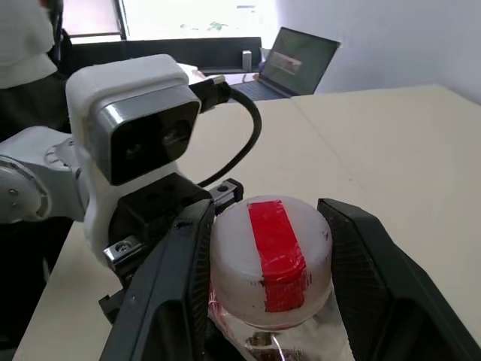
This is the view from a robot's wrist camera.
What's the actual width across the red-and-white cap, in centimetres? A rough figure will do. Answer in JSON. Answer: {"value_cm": 3}
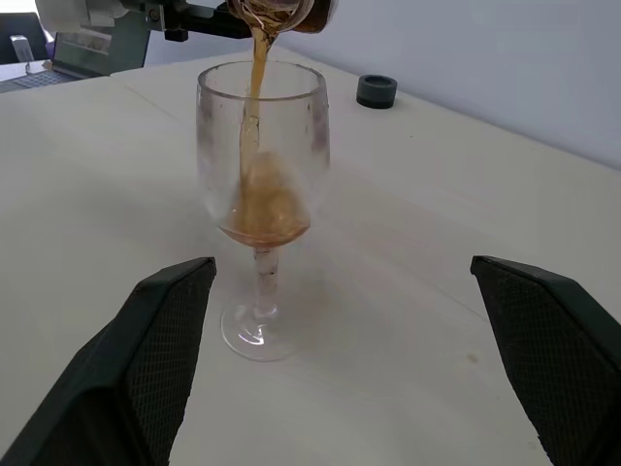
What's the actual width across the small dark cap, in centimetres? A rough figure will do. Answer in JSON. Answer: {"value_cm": 6}
